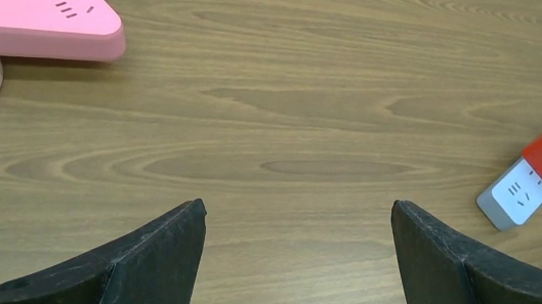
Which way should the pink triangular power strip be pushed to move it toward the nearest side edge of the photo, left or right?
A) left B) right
A
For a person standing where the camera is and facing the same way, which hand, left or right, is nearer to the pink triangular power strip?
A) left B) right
A
